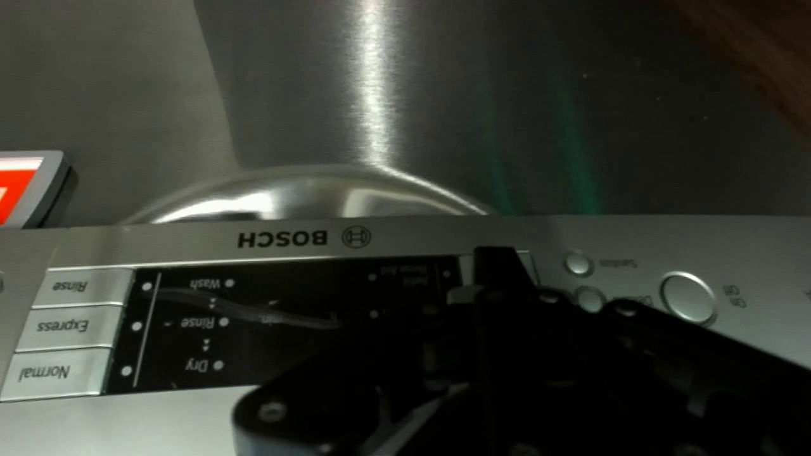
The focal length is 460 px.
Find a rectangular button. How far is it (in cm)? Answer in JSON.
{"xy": [49, 374], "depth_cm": 14.7}
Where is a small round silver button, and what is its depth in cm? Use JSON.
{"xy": [688, 296], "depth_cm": 18.3}
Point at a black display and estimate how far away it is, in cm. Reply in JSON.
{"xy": [226, 322], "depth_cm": 16.1}
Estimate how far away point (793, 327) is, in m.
0.181
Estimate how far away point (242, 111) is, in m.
0.262
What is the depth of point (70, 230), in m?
0.177
